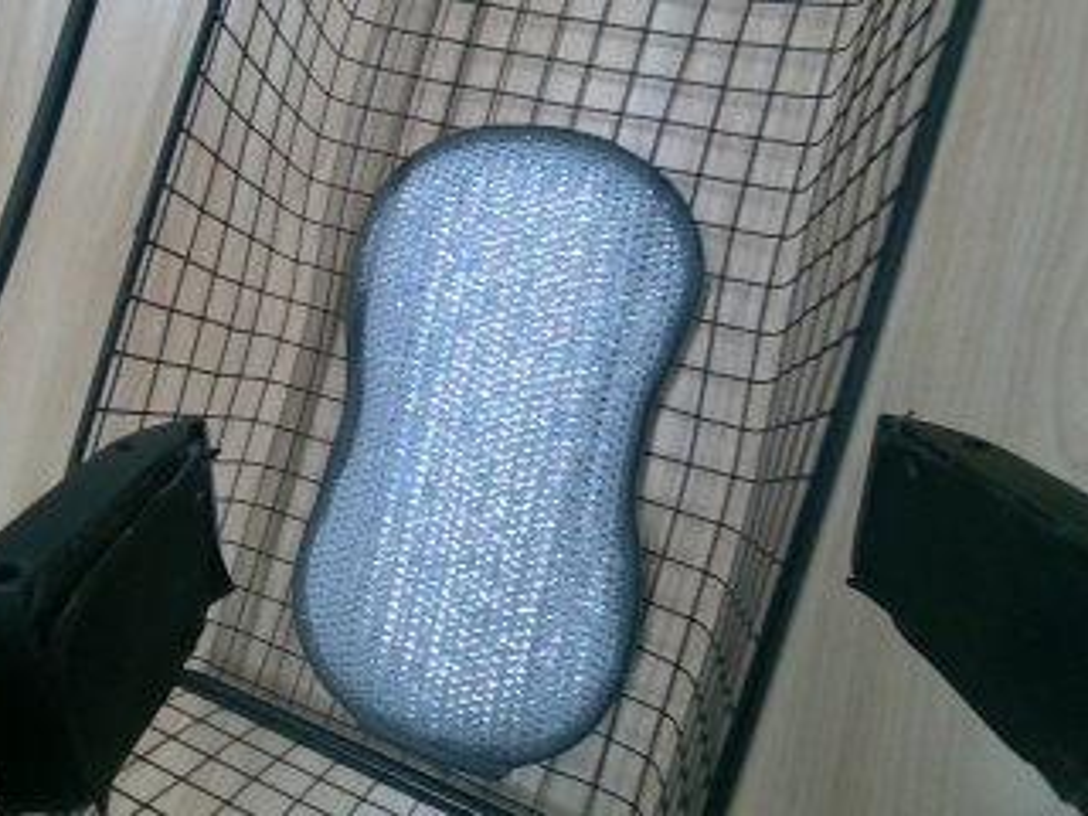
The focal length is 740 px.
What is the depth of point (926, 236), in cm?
19.1
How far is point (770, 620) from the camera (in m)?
0.118
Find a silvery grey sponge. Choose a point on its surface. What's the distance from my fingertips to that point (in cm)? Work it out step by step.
Where the fingertips would meet: at (518, 457), depth: about 11.4 cm
Silvery grey sponge: at (501, 447), depth: about 19.4 cm
Forward = object depth - fingertip depth = 19.4 - 11.4 = 8.0 cm
Right of the fingertips: about 0.2 cm
Down from the fingertips: about 0.3 cm
Straight-line distance = sqrt(forward^2 + right^2 + down^2) = sqrt(8.0^2 + 0.2^2 + 0.3^2) = 8.0 cm
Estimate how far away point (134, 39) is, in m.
0.261
